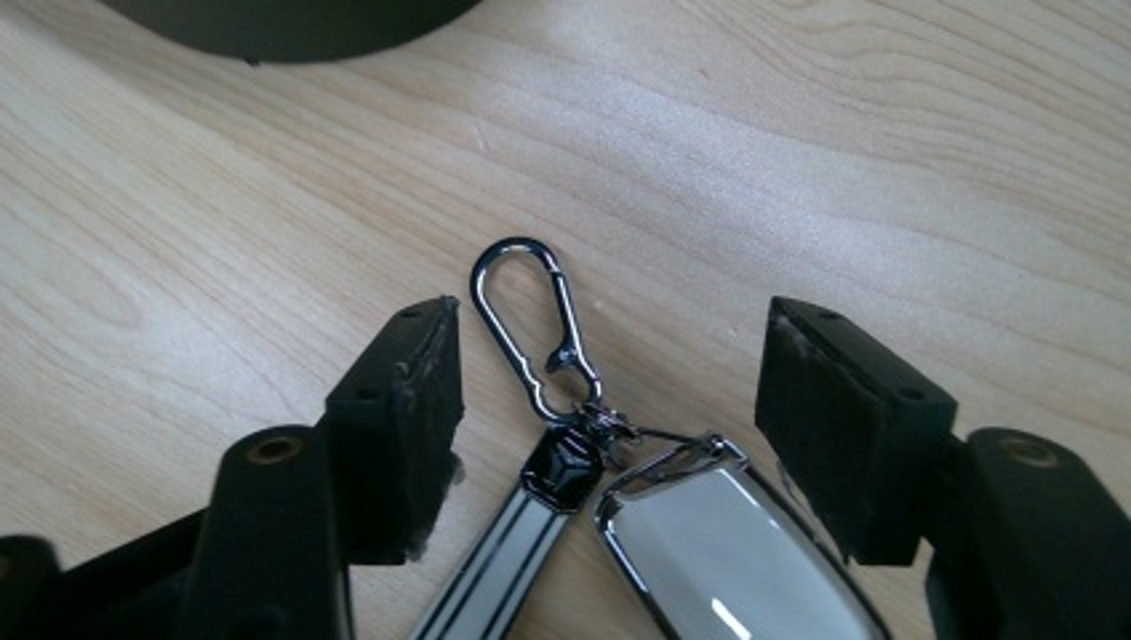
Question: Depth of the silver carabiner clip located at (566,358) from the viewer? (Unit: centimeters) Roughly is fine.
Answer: 14cm

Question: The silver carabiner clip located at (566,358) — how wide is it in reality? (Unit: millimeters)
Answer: 19mm

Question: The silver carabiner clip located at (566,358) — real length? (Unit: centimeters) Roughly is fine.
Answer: 5cm

